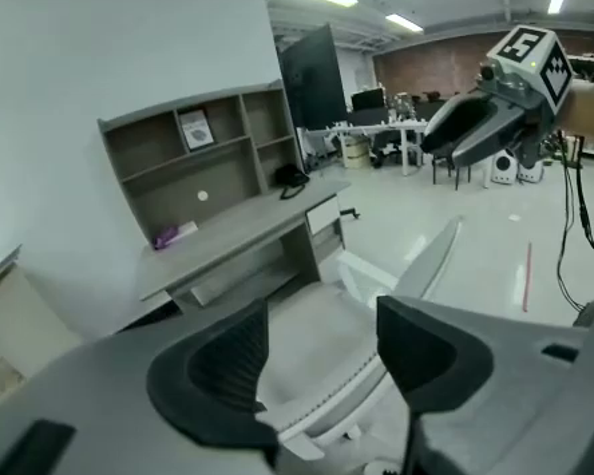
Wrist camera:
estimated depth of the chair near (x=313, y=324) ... 712 millimetres
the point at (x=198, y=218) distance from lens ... 1052 millimetres
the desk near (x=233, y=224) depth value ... 907 millimetres
